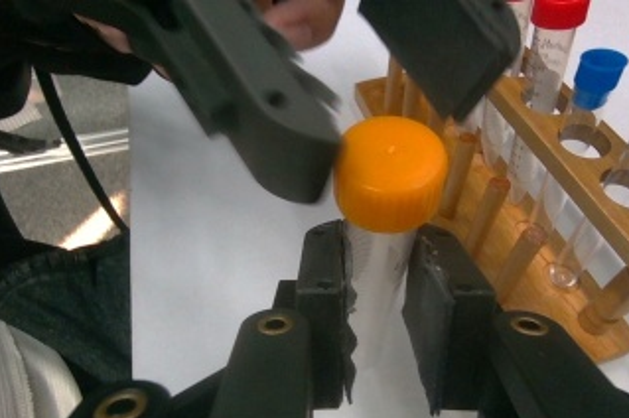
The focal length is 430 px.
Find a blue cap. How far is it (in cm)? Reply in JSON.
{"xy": [604, 64], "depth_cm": 16.2}
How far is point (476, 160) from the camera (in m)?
0.280
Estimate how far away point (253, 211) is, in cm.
27.8
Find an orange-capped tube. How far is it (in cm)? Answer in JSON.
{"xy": [391, 164], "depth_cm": 6.5}
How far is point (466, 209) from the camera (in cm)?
25.7
